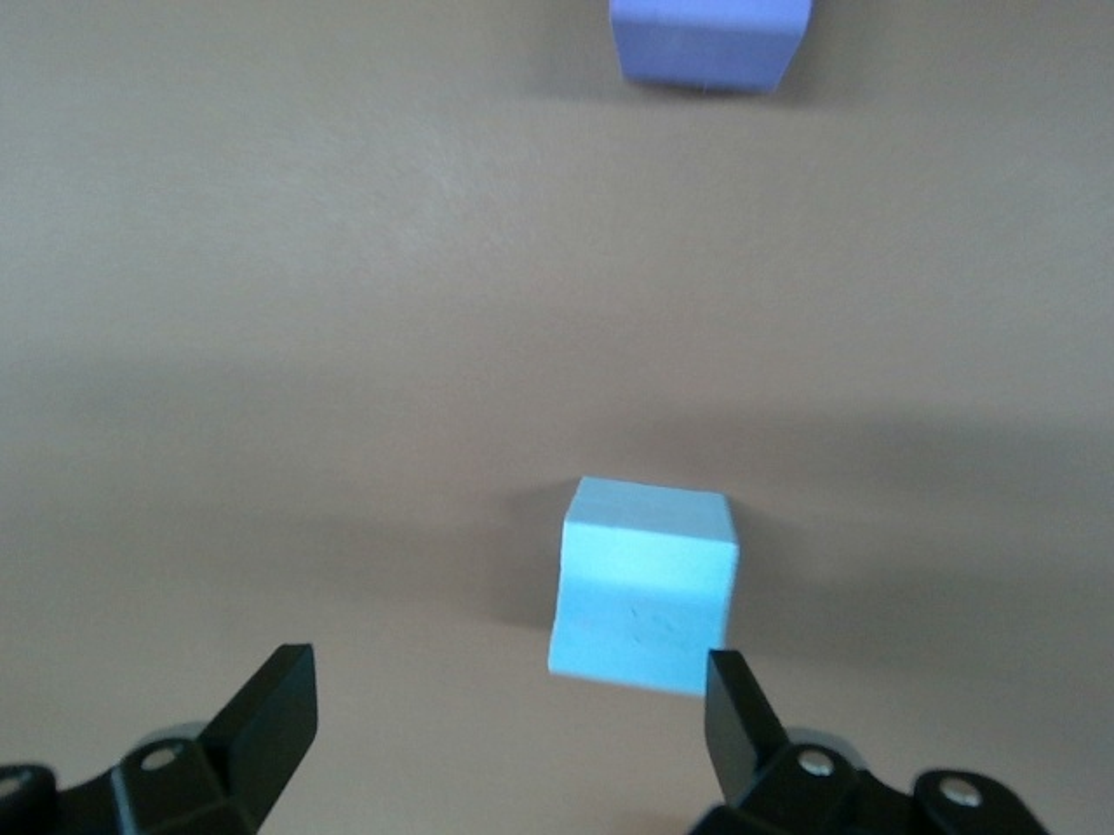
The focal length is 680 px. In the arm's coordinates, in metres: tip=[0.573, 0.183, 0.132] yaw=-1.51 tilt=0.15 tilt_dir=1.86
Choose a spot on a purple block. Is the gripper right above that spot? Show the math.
Purple block: at (712, 39)
Going straight down, the gripper lands at: (558, 562)
Gap right in the image ≈ 0.050 m
Gap up in the image ≈ 0.170 m
Image right, in the arm's axes = (cos(yaw), sin(yaw)) = (cos(-1.51), sin(-1.51)) = (0.061, -0.998)
Image up, in the arm's axes = (-sin(yaw), cos(yaw)) = (0.998, 0.061)
Move = gap right × image right + gap up × image up = 0.050 × (0.061, -0.998) + 0.170 × (0.998, 0.061) = (0.173, -0.040) m
Target = tip + move = (0.573, 0.183) + (0.173, -0.040) = (0.746, 0.143) m
Distance to move = √(0.173² + (-0.040)²) = 0.178 m
Lined up (within 0.02 m)? 0.178 ≥ 0.02, so no
